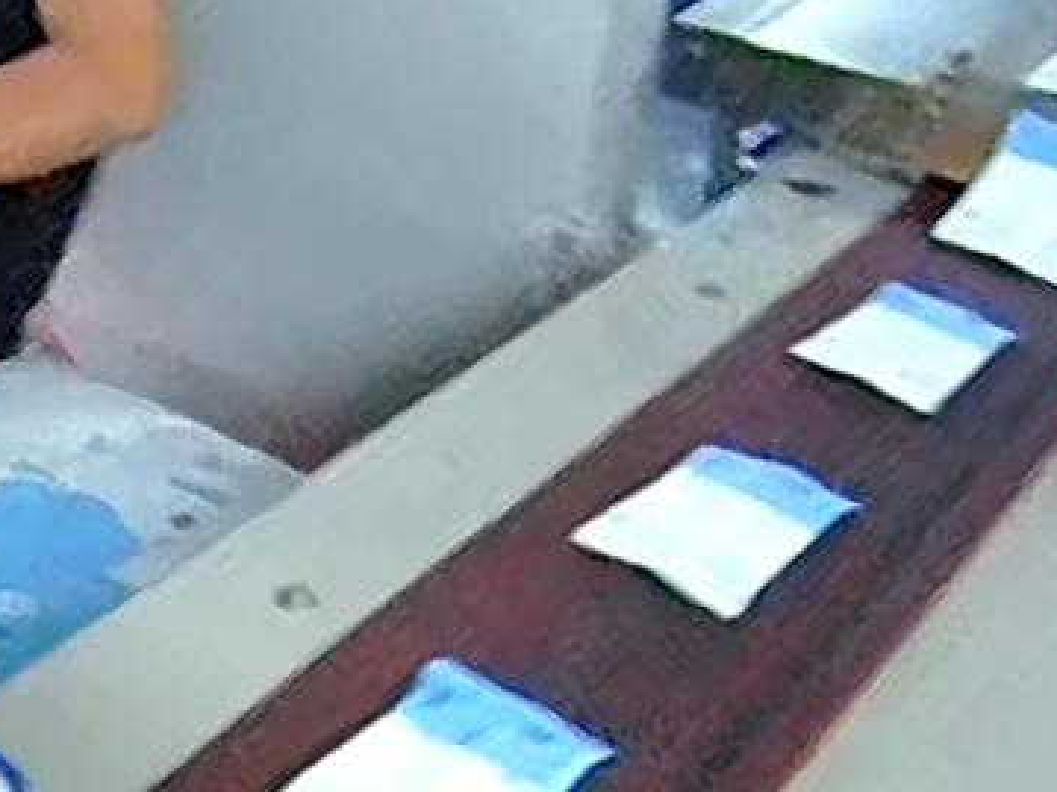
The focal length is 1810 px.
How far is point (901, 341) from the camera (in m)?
1.097
